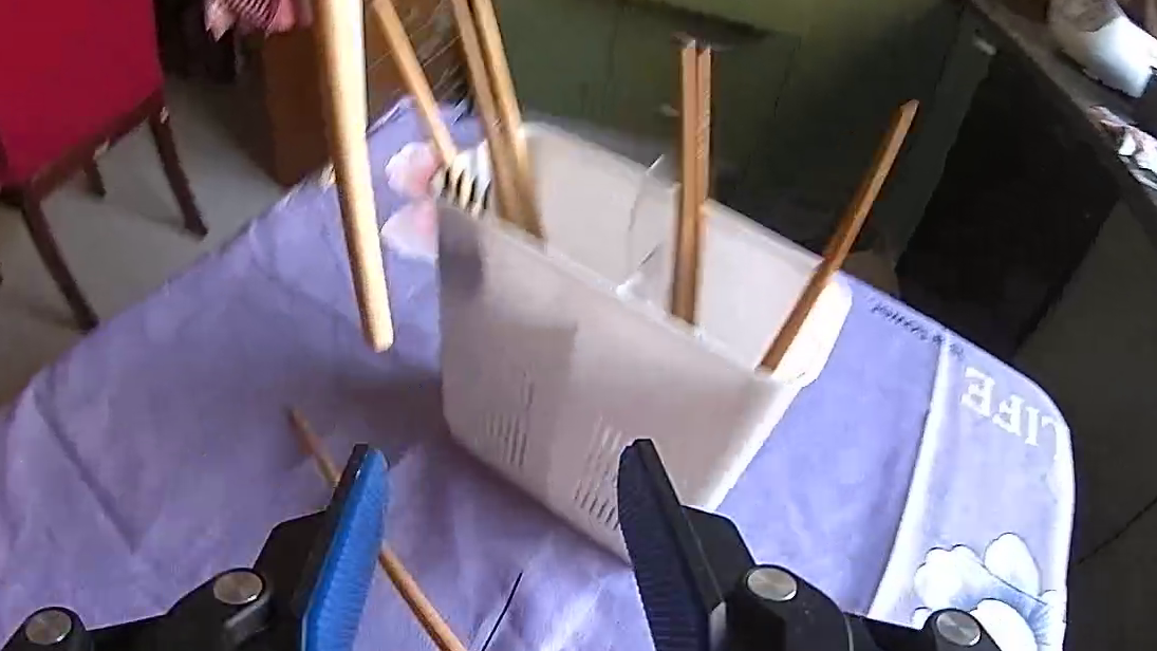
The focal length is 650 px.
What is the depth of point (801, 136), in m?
1.575
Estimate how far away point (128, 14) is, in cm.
103.3
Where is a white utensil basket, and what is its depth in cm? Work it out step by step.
Location: (567, 359)
Edge pixels: (440, 208), (764, 441)
Span in the image = sqrt((764 - 440)**2 + (441 - 208)**2) = 399 px
Real span ~ 13.2 cm
Distance = focal length * real span / span in the image = 650 * 13.2 / 399 = 21.5 cm
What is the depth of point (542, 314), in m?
0.218
